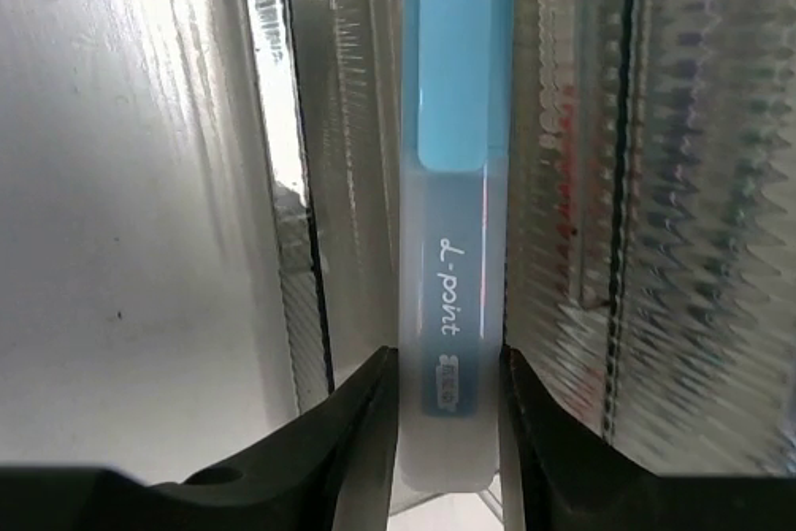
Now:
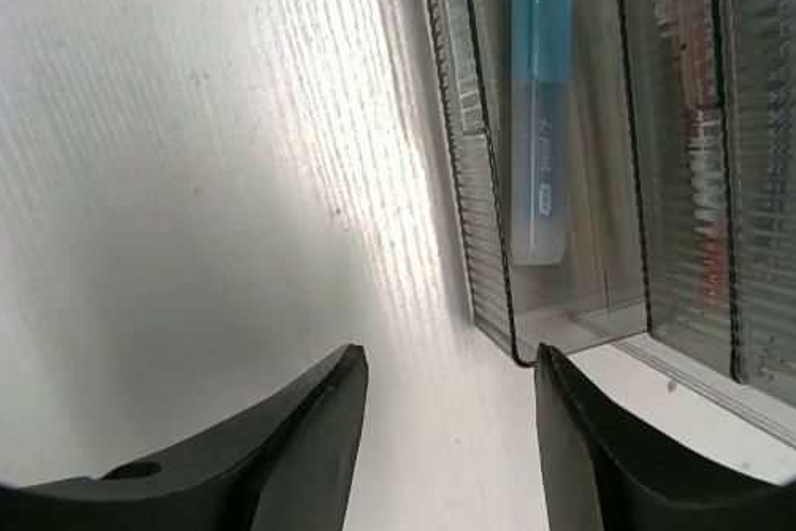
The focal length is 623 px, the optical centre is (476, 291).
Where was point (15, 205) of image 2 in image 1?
out of view
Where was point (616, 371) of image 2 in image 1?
hidden
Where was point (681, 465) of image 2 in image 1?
on the gripper
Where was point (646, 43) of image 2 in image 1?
[526, 184]
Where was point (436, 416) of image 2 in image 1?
out of view
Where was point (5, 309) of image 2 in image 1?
out of view
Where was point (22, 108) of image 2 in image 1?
out of view
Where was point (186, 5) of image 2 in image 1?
out of view
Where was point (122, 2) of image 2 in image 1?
out of view
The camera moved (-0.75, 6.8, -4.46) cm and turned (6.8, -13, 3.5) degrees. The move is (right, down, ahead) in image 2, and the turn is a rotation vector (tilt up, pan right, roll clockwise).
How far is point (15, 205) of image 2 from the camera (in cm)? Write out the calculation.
In image 1: out of view, so can't triangulate
Estimated depth ≈ 21.8 cm
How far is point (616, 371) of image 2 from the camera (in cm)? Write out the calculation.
In image 1: hidden, so can't triangulate
Estimated depth ≈ 30.4 cm
